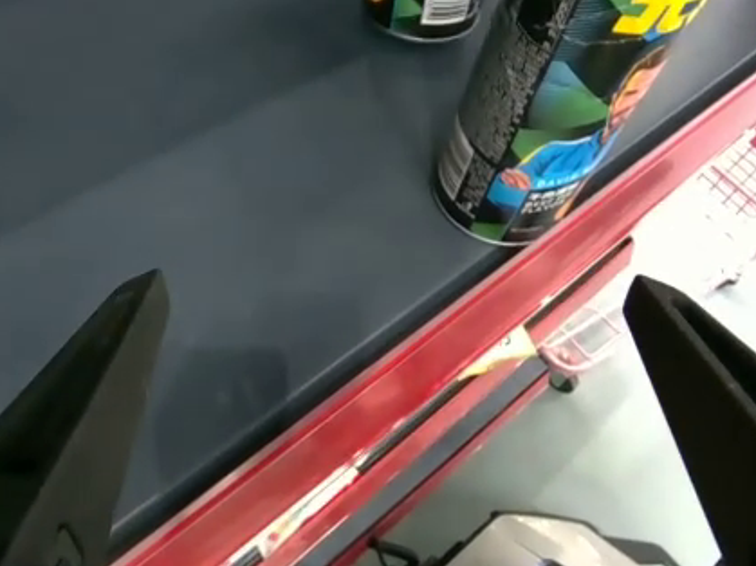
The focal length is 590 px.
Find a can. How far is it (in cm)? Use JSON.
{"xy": [571, 58], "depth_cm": 19.1}
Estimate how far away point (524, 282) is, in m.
0.284
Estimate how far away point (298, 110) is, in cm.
30.1
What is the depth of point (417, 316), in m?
0.254
